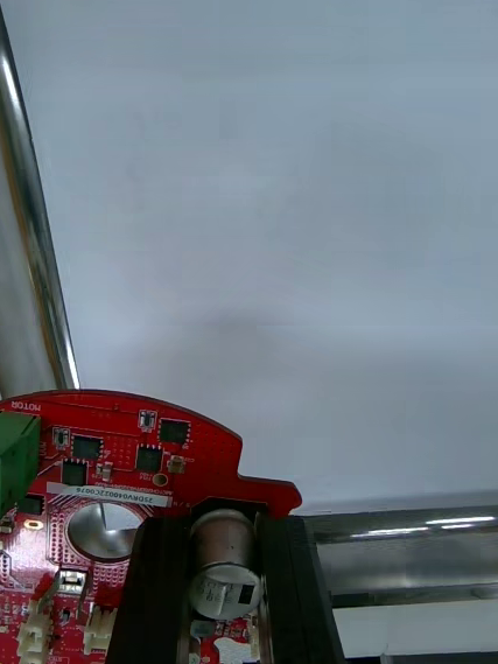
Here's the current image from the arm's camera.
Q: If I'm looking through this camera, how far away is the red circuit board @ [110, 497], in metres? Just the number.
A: 0.105
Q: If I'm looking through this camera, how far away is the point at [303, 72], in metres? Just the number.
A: 0.136
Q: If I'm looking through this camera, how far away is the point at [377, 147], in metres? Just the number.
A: 0.148
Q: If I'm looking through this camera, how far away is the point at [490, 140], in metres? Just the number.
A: 0.150
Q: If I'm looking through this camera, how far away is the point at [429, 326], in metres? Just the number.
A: 0.179
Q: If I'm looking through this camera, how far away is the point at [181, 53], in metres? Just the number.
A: 0.131
